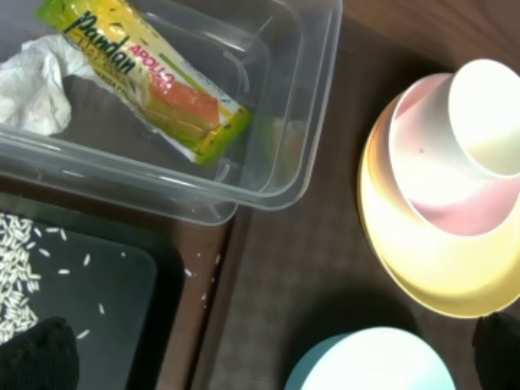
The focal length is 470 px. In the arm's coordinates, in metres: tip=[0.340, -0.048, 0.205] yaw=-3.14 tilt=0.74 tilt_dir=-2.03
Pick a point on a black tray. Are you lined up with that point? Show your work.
Black tray: at (130, 281)
Spot straight below the gripper: (139, 289)
Error right in the picture ≈ -0.006 m
Error up in the picture ≈ 0.005 m
Picture right, in the arm's axes = (cos(yaw), sin(yaw)) = (cos(-3.14), sin(-3.14)) = (-1.000, -0.002)
Picture up, in the arm's axes = (-sin(yaw), cos(yaw)) = (0.002, -1.000)
Move = error right × picture right + error up × picture up = -0.006 × (-1.000, -0.002) + 0.005 × (0.002, -1.000) = (0.006, -0.005) m
Target = tip + move = (0.340, -0.048) + (0.006, -0.005) = (0.346, -0.053) m
Length of the move = √(0.006² + (-0.005)²) = 0.008 m
Lined up (within 0.02 m)? 0.008 < 0.02, so yes
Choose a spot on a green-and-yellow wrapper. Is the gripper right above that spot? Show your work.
Green-and-yellow wrapper: at (177, 101)
Spot straight below the gripper: (139, 289)
Error right in the picture ≈ 0.014 m
Error up in the picture ≈ 0.118 m
Picture right, in the arm's axes = (cos(yaw), sin(yaw)) = (cos(-3.14), sin(-3.14)) = (-1.000, -0.002)
Picture up, in the arm's axes = (-sin(yaw), cos(yaw)) = (0.002, -1.000)
Move = error right × picture right + error up × picture up = 0.014 × (-1.000, -0.002) + 0.118 × (0.002, -1.000) = (-0.014, -0.118) m
Target = tip + move = (0.340, -0.048) + (-0.014, -0.118) = (0.326, -0.166) m
Length of the move = √((-0.014)² + (-0.118)²) = 0.119 m
Lined up (within 0.02 m)? 0.119 ≥ 0.02, so no
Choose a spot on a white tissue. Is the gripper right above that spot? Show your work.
White tissue: at (18, 97)
Spot straight below the gripper: (139, 289)
Error right in the picture ≈ -0.074 m
Error up in the picture ≈ 0.101 m
Picture right, in the arm's axes = (cos(yaw), sin(yaw)) = (cos(-3.14), sin(-3.14)) = (-1.000, -0.002)
Picture up, in the arm's axes = (-sin(yaw), cos(yaw)) = (0.002, -1.000)
Move = error right × picture right + error up × picture up = -0.074 × (-1.000, -0.002) + 0.101 × (0.002, -1.000) = (0.074, -0.101) m
Target = tip + move = (0.340, -0.048) + (0.074, -0.101) = (0.414, -0.149) m
Length of the move = √(0.074² + (-0.101)²) = 0.125 m
Lined up (within 0.02 m)? 0.125 ≥ 0.02, so no
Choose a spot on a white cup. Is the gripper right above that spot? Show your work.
White cup: at (465, 144)
Spot straight below the gripper: (139, 289)
Error right in the picture ≈ 0.182 m
Error up in the picture ≈ 0.092 m
Picture right, in the arm's axes = (cos(yaw), sin(yaw)) = (cos(-3.14), sin(-3.14)) = (-1.000, -0.002)
Picture up, in the arm's axes = (-sin(yaw), cos(yaw)) = (0.002, -1.000)
Move = error right × picture right + error up × picture up = 0.182 × (-1.000, -0.002) + 0.092 × (0.002, -1.000) = (-0.182, -0.092) m
Target = tip + move = (0.340, -0.048) + (-0.182, -0.092) = (0.158, -0.140) m
Length of the move = √((-0.182)² + (-0.092)²) = 0.204 m
Lined up (within 0.02 m)? 0.204 ≥ 0.02, so no
